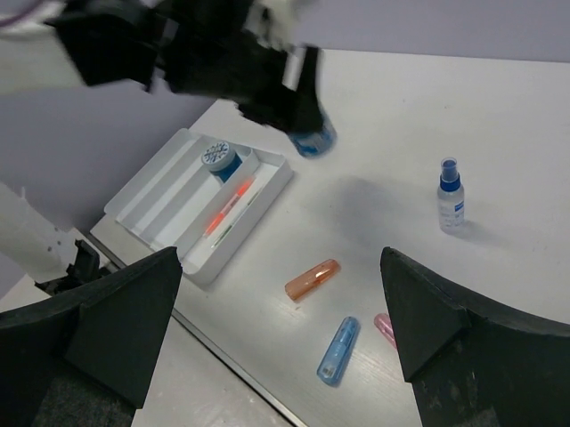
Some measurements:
- Which is farther out, point column 438, row 304 or point column 98, row 132?
- Point column 98, row 132.
- Could you work out the distance between point column 446, row 377 and point column 98, row 132?
- 87cm.
- Compute the depth of point column 446, row 377 in camera coordinates.
- 8cm.
- Estimate depth: point column 477, row 163.
- 53cm.
- Say which is more distant from the camera: point column 164, row 258 or point column 197, row 218.
- Point column 197, row 218.
- Give an estimate of the distance between point column 477, row 163 and point column 354, row 204.
- 20cm.
